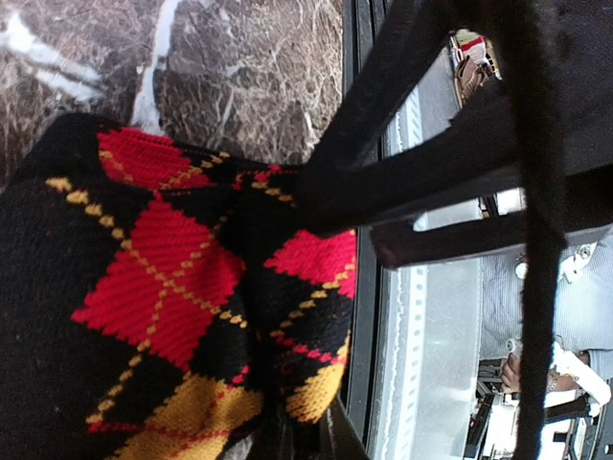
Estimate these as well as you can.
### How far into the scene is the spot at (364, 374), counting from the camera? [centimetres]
About 15.8 centimetres

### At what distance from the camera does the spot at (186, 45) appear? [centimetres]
About 8.5 centimetres

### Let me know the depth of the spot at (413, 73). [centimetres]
About 7.0 centimetres

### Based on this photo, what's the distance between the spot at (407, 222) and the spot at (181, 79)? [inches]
About 3.2 inches

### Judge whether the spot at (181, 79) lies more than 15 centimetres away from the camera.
Nope

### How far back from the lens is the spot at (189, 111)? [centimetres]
About 8.7 centimetres

